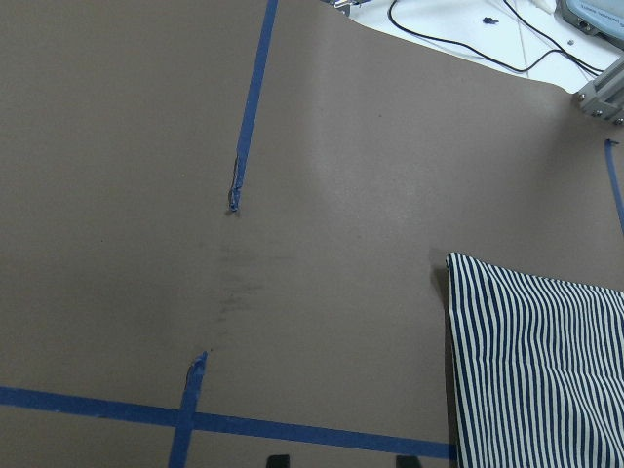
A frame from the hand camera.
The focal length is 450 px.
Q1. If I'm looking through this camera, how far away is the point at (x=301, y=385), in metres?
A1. 0.309 m

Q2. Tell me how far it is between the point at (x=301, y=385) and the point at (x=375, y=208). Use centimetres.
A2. 16.1 cm

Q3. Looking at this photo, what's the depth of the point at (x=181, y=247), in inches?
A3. 12.8 in

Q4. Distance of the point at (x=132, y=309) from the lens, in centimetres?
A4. 29.8 cm

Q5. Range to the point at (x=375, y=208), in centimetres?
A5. 38.8 cm

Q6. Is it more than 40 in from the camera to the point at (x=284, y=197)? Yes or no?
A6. No

